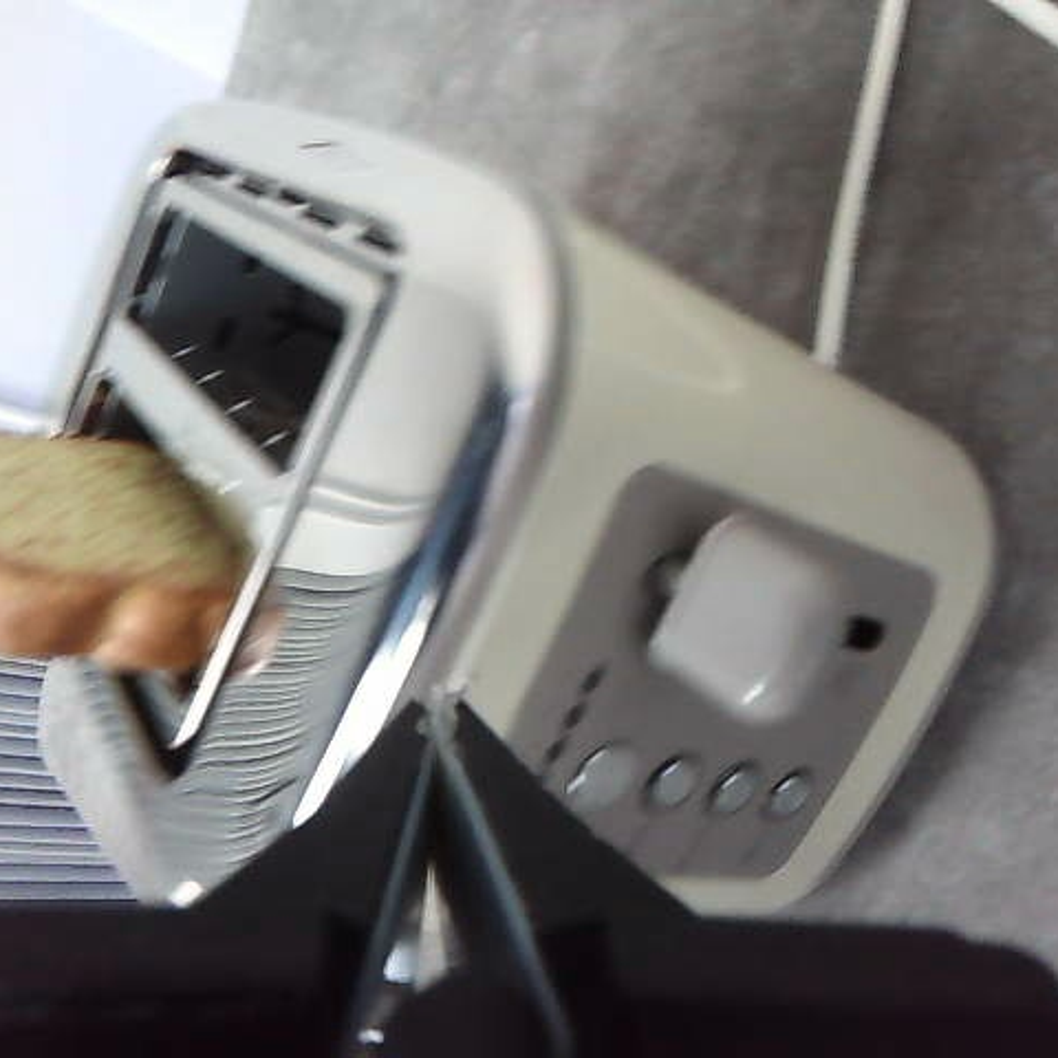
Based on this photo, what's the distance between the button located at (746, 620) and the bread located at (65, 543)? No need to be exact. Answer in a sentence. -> In the real scene, the button and the bread are separated by 15 cm, point to point.
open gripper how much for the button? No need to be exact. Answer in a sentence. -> To grasp the button, the gripper must open about 3 cm.
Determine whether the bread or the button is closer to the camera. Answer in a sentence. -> Comparing the bread with the button, the nearer to the camera is the button.
